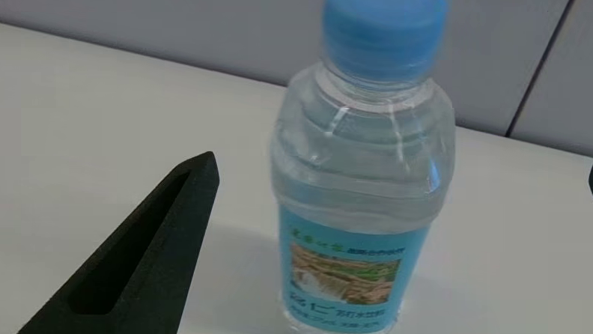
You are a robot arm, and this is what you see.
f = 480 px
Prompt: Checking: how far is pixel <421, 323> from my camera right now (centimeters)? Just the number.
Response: 24.4

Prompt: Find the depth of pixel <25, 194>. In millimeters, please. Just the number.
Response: 305

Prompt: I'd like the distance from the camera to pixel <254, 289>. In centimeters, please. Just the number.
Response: 26.0

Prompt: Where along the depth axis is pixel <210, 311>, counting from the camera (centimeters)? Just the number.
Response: 25.2

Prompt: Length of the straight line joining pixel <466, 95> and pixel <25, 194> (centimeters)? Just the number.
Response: 28.6

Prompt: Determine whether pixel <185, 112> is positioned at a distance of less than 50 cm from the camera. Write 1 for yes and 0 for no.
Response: 1

